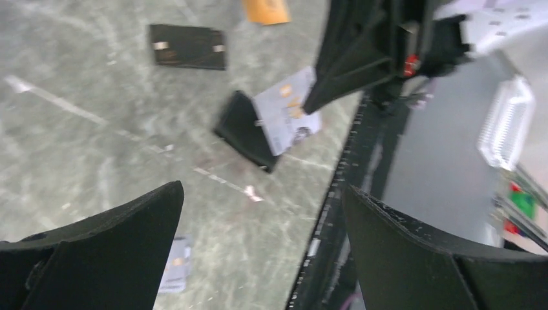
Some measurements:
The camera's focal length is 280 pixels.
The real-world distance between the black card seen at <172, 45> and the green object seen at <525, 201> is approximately 38.4 inches.
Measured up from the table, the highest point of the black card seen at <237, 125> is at 0.6 inches.
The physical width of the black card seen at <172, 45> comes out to 2.3 inches.
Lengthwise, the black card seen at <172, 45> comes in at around 3.9 inches.
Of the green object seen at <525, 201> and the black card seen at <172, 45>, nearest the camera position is the black card.
